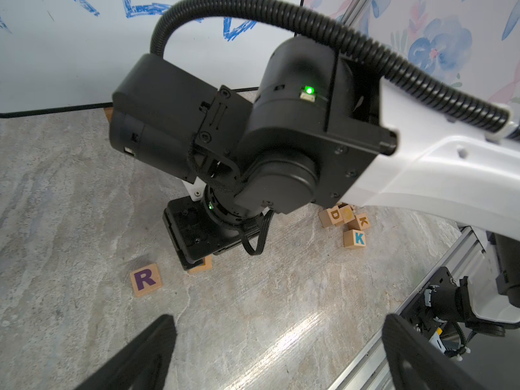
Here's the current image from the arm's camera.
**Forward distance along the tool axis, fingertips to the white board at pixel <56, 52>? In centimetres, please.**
21.1 cm in the pointing direction.

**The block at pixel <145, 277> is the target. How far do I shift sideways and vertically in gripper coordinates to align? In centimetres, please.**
To center the block at pixel <145, 277> on the tool axis, the gripper moves 16.4 cm to the left and 11.2 cm down.

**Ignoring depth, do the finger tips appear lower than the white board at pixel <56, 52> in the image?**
Yes.

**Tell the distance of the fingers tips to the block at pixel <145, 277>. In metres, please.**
Distance is 0.240 m.

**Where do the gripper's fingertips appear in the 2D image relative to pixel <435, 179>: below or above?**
In the 2D image, the gripper's fingertips are below pixel <435, 179>.

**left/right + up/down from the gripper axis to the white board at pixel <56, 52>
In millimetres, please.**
It's 238 mm to the left and 114 mm up.

